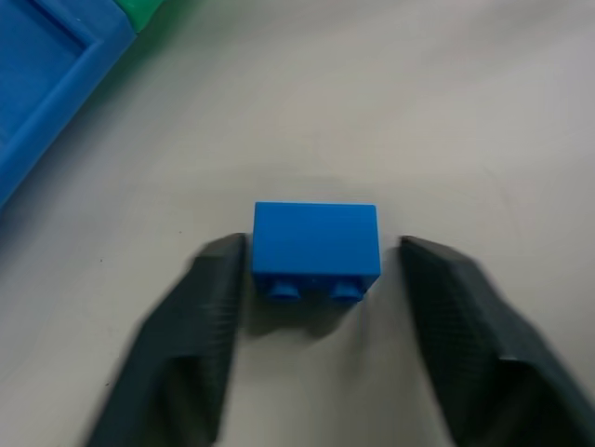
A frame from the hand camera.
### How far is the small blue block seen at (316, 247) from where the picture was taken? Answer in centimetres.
8.6 centimetres.

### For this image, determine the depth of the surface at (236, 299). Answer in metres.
0.089 metres.

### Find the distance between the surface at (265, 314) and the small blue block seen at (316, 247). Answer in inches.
1.0 inches.

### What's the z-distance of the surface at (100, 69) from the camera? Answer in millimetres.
105 millimetres.

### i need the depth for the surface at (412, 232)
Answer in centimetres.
10.4 centimetres.

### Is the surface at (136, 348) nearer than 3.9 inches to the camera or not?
Yes.

